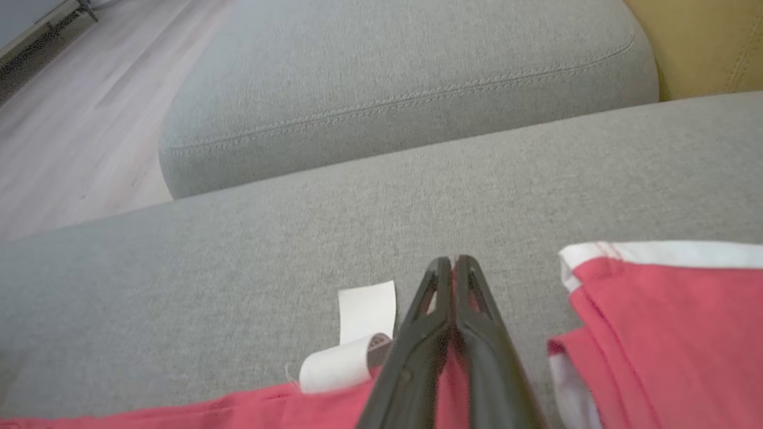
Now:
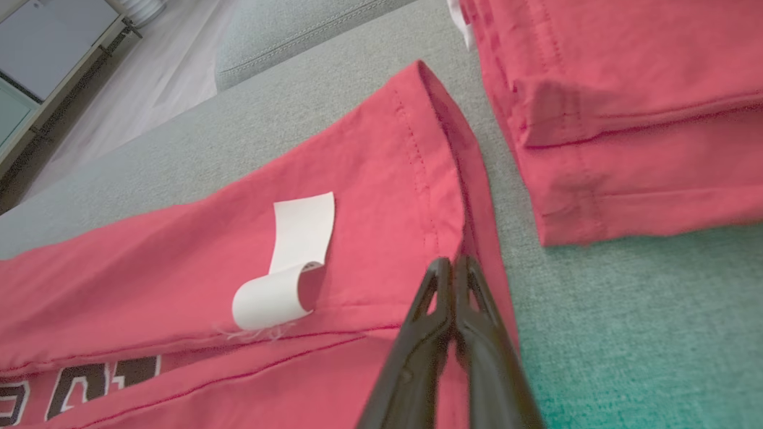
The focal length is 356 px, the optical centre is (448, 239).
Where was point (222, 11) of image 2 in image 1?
[193, 12]
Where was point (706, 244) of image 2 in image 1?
out of view
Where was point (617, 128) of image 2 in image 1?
out of view
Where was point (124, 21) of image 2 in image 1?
[80, 0]
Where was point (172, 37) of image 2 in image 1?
[131, 28]
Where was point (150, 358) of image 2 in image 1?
out of view
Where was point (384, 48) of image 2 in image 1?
[401, 274]
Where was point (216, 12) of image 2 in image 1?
[186, 11]
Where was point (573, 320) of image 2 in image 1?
out of view
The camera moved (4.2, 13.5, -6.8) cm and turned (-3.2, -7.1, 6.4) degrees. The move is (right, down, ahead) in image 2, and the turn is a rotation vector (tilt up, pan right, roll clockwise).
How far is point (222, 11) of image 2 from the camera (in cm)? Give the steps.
Match in image 1: (193, 12)
Lens distortion: too large to triangulate
Depth by eye ≈ 185.1 cm
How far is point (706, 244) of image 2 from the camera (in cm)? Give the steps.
Match in image 1: out of view, so can't triangulate
Depth by eye ≈ 10.7 cm
